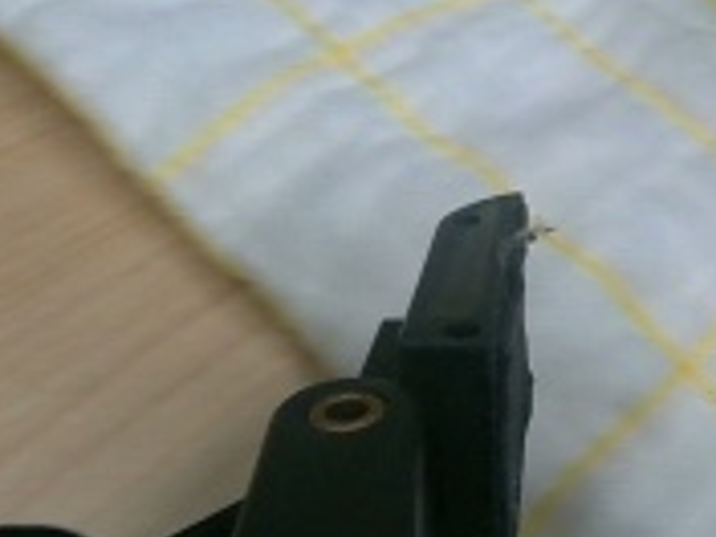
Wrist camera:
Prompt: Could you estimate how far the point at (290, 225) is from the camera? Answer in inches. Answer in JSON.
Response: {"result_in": 6.1}

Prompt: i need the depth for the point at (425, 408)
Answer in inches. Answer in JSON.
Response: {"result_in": 3.0}

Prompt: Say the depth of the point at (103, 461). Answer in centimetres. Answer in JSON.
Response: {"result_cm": 14.9}

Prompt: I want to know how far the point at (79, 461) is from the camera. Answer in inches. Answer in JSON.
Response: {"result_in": 5.9}

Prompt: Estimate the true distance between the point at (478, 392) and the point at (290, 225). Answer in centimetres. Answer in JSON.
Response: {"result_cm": 8.4}

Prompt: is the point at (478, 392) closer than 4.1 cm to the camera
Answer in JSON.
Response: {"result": false}

